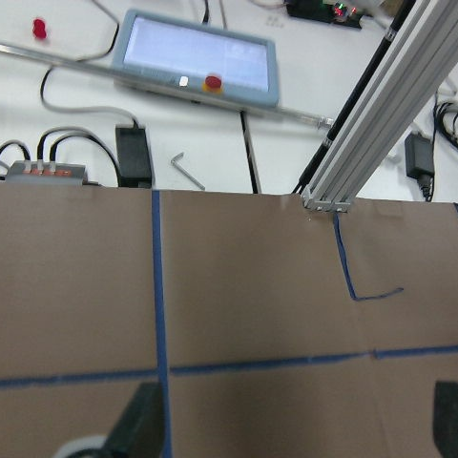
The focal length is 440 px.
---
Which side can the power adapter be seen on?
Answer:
right
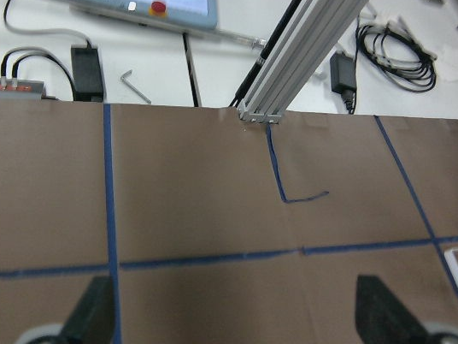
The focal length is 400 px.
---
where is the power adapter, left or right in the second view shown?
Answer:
right
